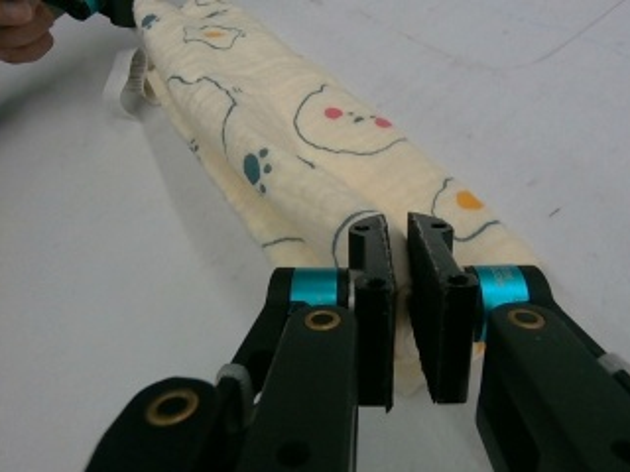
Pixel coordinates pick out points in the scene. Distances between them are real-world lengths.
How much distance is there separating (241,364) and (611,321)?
0.105 meters

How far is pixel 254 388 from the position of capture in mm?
70

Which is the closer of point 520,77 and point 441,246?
point 441,246

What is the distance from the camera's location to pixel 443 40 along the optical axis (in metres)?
0.208

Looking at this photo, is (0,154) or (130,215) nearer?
(130,215)

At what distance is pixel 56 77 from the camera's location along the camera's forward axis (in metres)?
0.383

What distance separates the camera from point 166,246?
20.6cm

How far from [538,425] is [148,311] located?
0.553 feet

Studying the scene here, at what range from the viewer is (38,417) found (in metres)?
0.180

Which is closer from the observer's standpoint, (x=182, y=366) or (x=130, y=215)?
(x=182, y=366)

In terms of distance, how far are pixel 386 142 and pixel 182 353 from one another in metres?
0.116

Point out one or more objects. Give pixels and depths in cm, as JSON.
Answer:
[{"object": "cloth", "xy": [300, 138], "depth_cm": 18.7}]

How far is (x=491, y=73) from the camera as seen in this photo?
0.183 metres

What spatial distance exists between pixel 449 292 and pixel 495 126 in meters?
0.118

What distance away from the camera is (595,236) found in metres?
0.127

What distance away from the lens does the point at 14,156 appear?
12.89 inches

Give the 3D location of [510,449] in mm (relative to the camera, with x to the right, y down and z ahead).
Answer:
(30, 32, 62)

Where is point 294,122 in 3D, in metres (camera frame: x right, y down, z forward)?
(-0.009, -0.051, 0.193)
